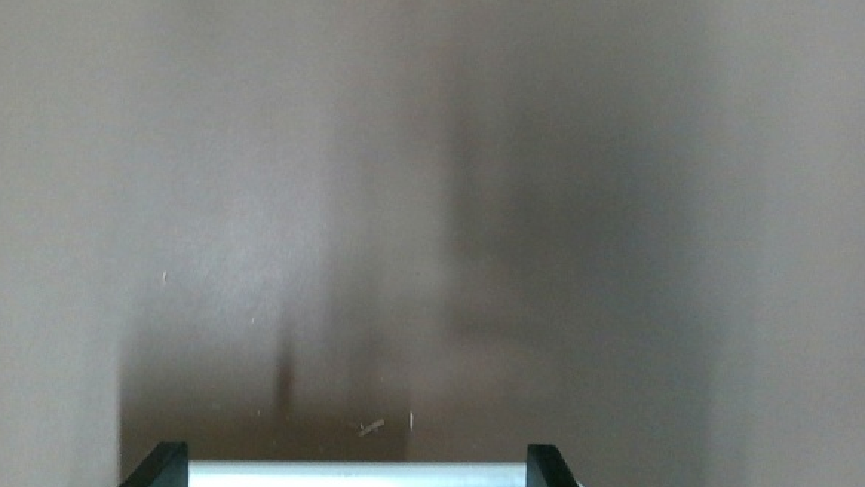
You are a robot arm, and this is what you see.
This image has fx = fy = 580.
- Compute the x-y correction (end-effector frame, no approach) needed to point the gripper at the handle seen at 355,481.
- 0.6 cm left, 4.4 cm down.
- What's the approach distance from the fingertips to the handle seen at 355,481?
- 7.0 cm.
